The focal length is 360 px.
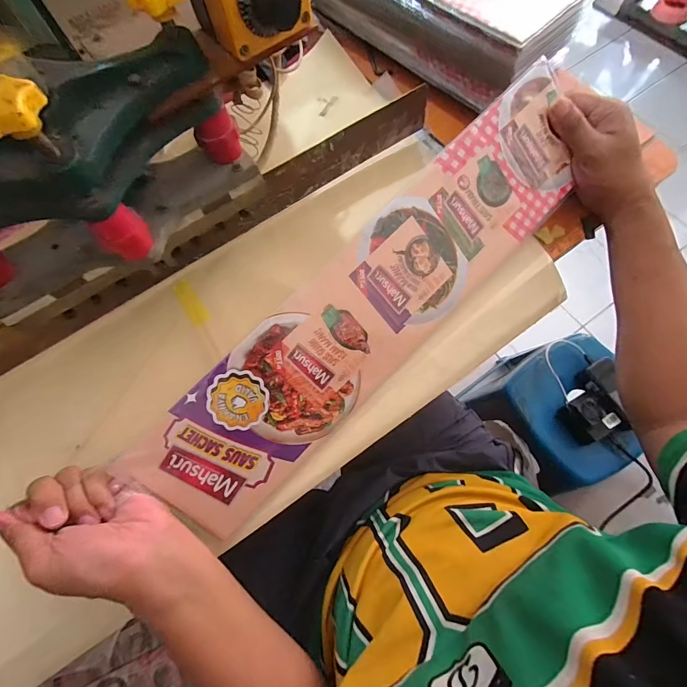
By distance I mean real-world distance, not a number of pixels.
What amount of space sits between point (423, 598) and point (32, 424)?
41.2 cm

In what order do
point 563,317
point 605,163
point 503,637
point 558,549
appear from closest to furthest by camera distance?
1. point 503,637
2. point 558,549
3. point 605,163
4. point 563,317

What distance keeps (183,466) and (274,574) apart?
0.848 feet

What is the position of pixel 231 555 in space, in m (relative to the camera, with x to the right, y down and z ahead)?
(-0.151, 0.285, 0.481)

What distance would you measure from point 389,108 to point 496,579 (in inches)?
19.35

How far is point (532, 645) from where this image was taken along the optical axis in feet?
0.674

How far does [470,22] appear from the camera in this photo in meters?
0.420

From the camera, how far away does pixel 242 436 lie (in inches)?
12.92

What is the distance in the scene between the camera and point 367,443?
372 mm

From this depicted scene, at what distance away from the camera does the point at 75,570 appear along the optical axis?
0.245 metres

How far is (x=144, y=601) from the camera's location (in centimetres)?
26.9

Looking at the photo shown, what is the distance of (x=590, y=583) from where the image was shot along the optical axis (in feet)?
0.710

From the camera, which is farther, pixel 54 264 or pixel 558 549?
pixel 54 264

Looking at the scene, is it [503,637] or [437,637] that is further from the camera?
[437,637]

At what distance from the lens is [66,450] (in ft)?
1.202

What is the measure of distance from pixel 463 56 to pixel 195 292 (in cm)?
44.9

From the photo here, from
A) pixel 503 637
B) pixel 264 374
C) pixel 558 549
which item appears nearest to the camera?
pixel 503 637

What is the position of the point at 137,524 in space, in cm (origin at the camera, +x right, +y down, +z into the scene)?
(-16.1, 14.1, 28.0)

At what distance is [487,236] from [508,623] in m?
0.331

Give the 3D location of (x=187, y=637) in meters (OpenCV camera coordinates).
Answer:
(-0.121, 0.228, 0.279)

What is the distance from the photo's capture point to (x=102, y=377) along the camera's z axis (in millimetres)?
386

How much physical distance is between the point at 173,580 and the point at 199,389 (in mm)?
149

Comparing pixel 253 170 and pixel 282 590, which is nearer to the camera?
pixel 253 170
